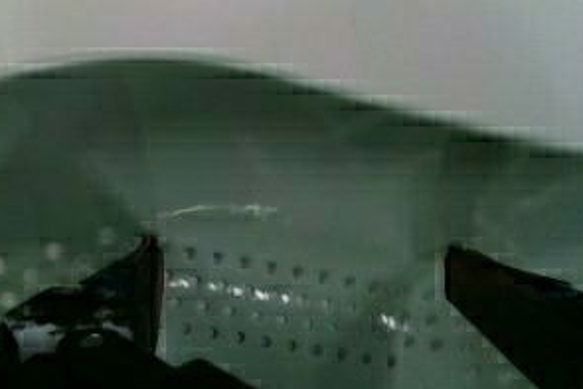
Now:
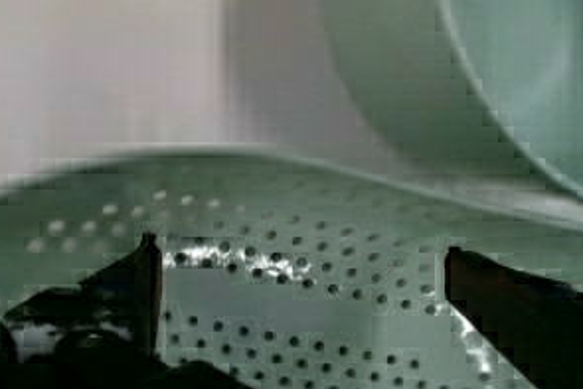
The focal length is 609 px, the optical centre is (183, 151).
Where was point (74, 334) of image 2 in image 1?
on the gripper
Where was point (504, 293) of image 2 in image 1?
on the gripper
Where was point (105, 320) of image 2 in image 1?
on the gripper
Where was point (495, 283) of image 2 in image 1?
on the gripper
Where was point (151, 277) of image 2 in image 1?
on the gripper
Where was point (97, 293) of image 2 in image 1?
on the gripper
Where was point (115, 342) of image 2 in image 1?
on the gripper
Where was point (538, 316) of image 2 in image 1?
on the gripper
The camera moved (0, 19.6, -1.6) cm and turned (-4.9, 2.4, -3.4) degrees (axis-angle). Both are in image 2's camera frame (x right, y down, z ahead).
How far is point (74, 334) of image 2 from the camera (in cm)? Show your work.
Match in image 1: it moves with the camera, so can't triangulate
Depth ≈ 10.3 cm
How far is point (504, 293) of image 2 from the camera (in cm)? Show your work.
Match in image 1: it moves with the camera, so can't triangulate
Depth ≈ 14.0 cm
